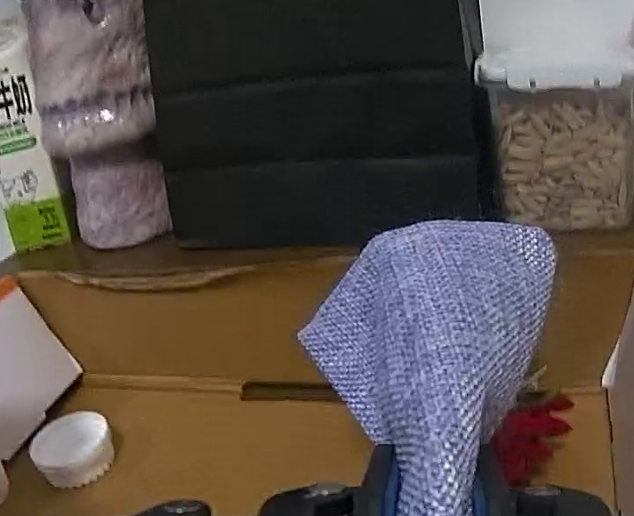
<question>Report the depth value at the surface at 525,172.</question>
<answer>44.6cm</answer>
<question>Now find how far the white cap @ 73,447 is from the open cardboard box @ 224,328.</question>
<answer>9.3cm</answer>
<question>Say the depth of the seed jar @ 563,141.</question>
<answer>42.7cm</answer>
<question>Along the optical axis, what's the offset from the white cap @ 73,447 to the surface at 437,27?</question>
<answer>13.7cm</answer>
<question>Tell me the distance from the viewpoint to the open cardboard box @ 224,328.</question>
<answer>31.8cm</answer>
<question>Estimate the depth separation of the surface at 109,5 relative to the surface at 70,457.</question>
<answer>22.8cm</answer>
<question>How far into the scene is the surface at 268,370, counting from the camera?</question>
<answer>32.2cm</answer>
